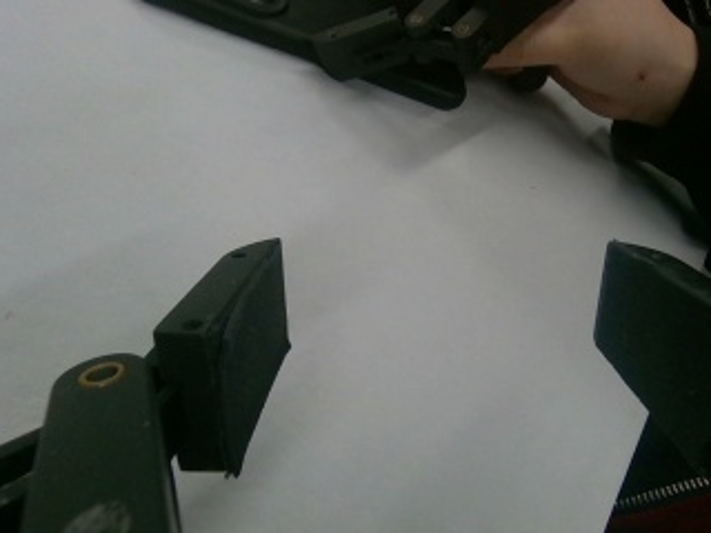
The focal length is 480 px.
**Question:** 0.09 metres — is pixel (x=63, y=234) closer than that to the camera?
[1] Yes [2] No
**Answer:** 2

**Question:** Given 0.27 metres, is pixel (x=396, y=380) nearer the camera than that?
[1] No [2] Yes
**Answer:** 2

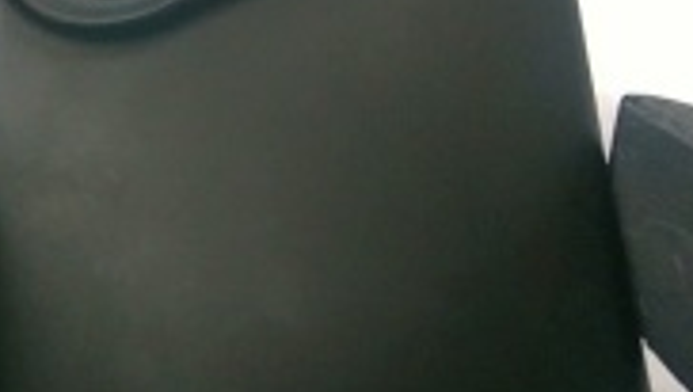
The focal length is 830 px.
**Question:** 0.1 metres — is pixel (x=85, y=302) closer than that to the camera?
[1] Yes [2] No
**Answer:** 1

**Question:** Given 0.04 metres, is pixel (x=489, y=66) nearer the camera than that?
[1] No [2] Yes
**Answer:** 1

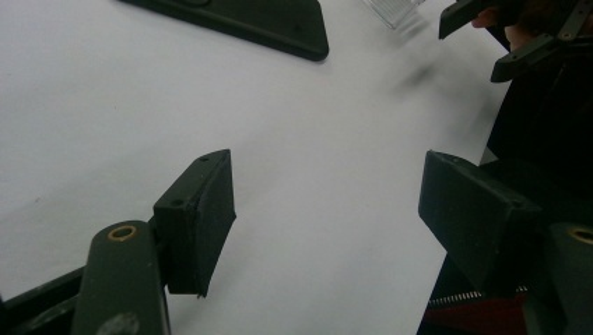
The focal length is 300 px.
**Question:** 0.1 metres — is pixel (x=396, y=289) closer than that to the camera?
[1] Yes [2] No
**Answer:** 2

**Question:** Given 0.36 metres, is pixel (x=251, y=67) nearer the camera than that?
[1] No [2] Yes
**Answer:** 2

